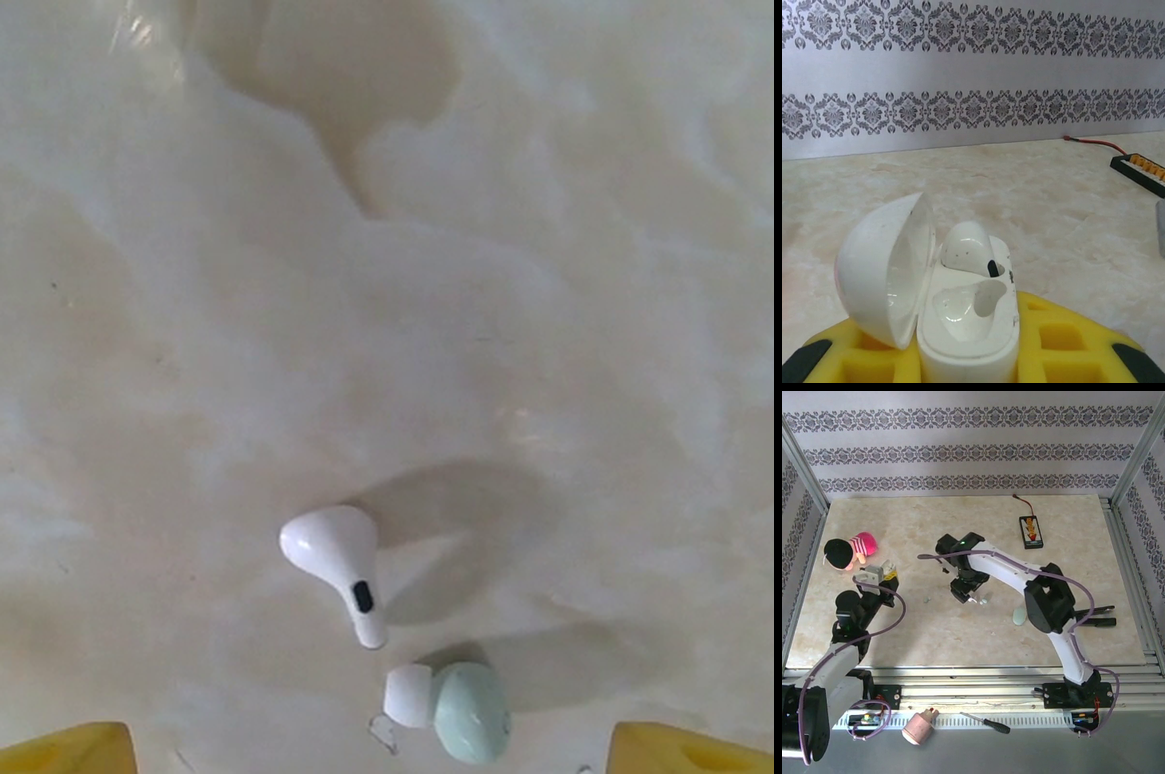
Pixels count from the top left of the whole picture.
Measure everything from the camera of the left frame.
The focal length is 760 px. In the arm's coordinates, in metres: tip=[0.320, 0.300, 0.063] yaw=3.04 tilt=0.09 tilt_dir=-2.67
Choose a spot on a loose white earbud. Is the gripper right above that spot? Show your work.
Loose white earbud: pixel (335, 554)
Going straight down, the gripper lands at: (351, 569)
Error right in the picture ≈ -0.003 m
Error up in the picture ≈ 0.003 m
Picture right, in the arm's axes = (cos(yaw), sin(yaw)) = (cos(3.04), sin(3.04)) = (-0.995, 0.101)
Picture up, in the arm's axes = (-sin(yaw), cos(yaw)) = (-0.101, -0.995)
Move = error right * picture right + error up * picture up = -0.003 * (-0.995, 0.101) + 0.003 * (-0.101, -0.995) = (0.003, -0.003) m
Target = tip + move = (0.320, 0.300) + (0.003, -0.003) = (0.323, 0.297) m
Distance to move = sqrt(0.003^2 + (-0.003)^2) = 0.004 m
Lined up (within 0.02 m)? 0.004 < 0.02, so yes
